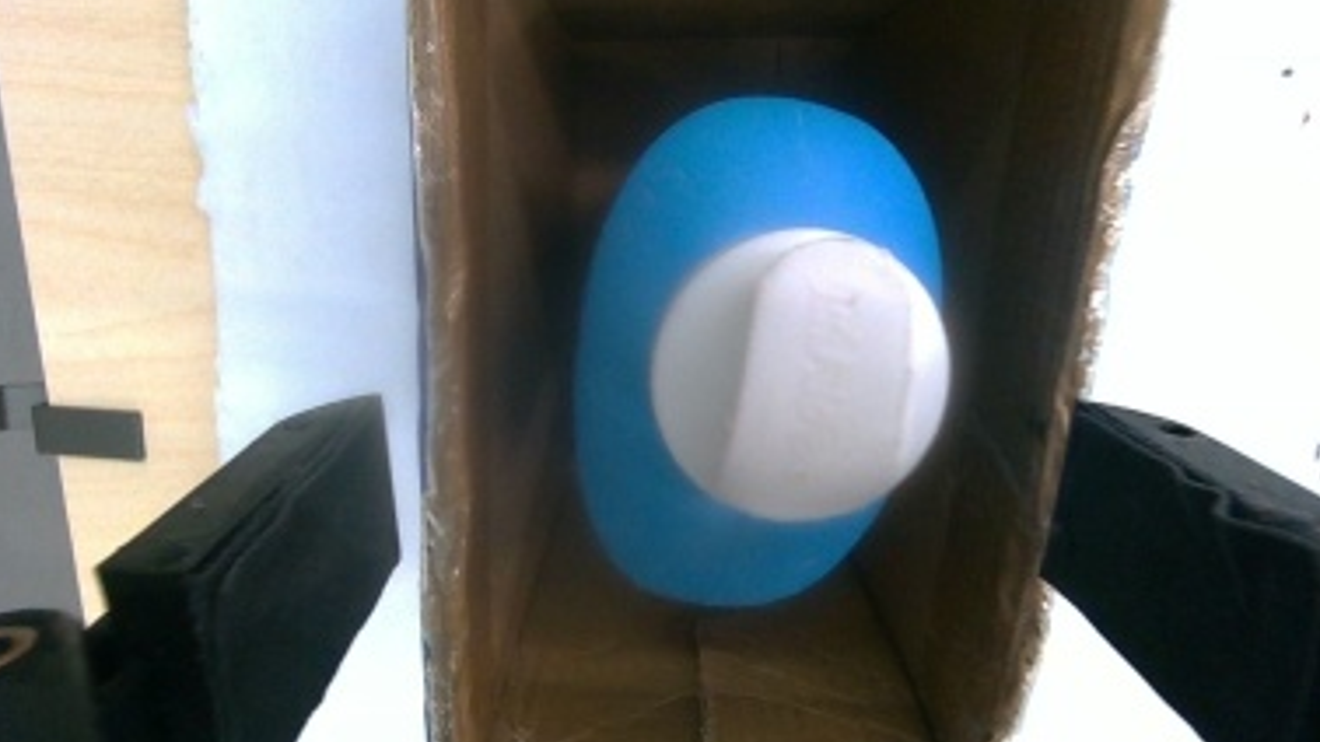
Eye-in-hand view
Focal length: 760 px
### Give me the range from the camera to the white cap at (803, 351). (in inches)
2.9 inches

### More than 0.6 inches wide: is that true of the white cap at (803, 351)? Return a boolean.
true

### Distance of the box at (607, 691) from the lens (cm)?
15.9 centimetres

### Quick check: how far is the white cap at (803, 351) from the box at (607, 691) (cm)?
11.1 centimetres

